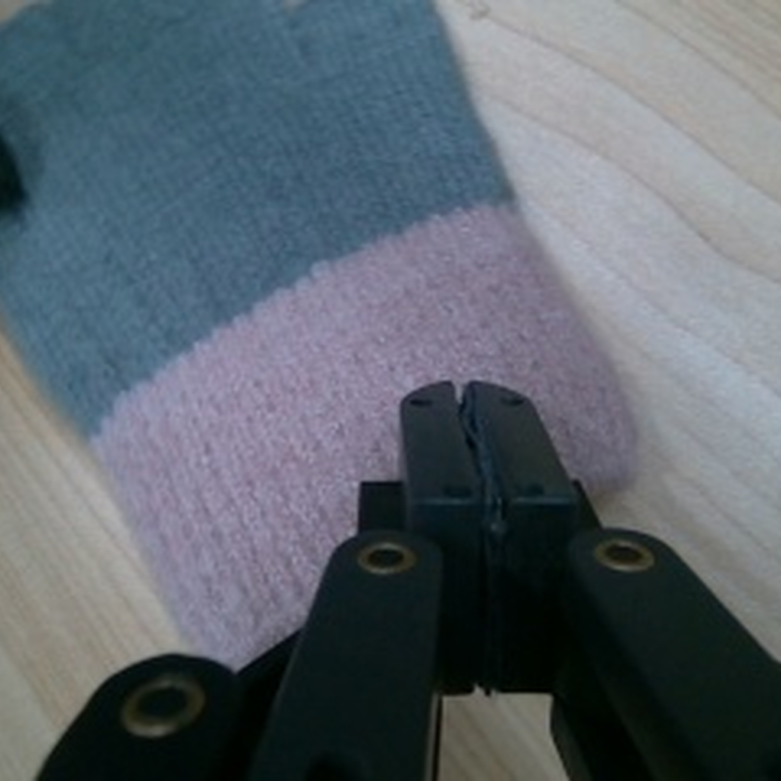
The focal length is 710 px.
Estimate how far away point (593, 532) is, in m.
0.073
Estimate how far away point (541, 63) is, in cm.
14.2
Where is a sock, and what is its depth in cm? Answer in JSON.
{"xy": [258, 265], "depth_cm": 13.5}
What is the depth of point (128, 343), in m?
0.135
